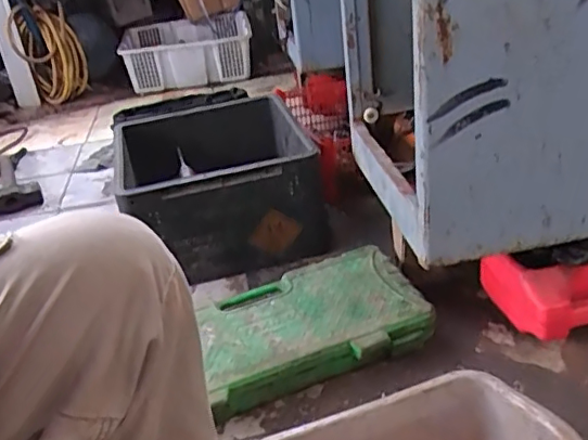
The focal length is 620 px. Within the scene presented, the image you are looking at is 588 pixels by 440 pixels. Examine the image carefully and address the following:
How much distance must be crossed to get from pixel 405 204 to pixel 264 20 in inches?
57.48

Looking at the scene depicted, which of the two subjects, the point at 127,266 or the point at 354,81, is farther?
the point at 354,81

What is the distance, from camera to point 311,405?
875 millimetres

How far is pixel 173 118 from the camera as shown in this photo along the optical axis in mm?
1398

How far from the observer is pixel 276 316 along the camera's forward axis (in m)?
0.934

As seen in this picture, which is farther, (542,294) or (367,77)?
(367,77)

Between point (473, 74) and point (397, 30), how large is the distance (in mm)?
238

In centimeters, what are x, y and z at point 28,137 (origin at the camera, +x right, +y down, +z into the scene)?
(-81.4, -25.5, 190.3)

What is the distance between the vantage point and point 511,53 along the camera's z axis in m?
0.687

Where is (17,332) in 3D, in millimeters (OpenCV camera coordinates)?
(-161, 65, 361)

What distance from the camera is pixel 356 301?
94.4 cm

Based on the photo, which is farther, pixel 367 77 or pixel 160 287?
pixel 367 77

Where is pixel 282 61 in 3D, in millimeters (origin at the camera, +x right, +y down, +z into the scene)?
(-39, -547, 2136)

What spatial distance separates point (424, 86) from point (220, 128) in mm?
749

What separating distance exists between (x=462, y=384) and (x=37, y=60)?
5.607 ft

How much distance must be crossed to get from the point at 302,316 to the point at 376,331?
0.368ft

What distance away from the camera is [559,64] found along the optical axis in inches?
27.03

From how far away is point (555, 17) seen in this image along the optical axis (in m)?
0.655

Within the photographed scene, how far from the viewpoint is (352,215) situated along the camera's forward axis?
132.5cm

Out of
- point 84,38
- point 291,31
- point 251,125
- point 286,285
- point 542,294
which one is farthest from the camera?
point 84,38

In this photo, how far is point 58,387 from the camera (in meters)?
0.372

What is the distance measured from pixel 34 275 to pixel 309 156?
0.737m

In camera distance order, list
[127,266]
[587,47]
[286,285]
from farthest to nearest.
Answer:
[286,285] > [587,47] > [127,266]
